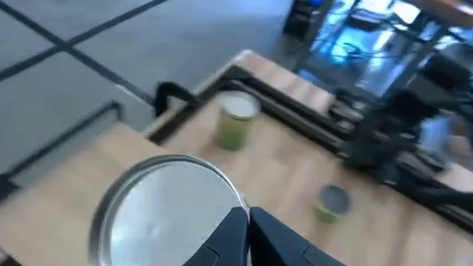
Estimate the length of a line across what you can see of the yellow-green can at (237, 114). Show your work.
Actual span ≈ 11.3 cm
Edge pixels: (237, 91), (237, 150)
Span in pixels = 150 - 91 = 59 px
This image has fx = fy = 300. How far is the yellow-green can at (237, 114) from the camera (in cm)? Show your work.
Distance = focal length × actual span / span in pixels = 300 × 11.3 / 59 = 57.5 cm
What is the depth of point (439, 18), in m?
1.40
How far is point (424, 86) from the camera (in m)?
0.43
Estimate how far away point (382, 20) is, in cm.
246.0
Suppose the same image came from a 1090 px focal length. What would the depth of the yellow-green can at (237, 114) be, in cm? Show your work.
Distance = focal length × actual span / span in pixels = 1090 × 11.3 / 59 = 208.8 cm
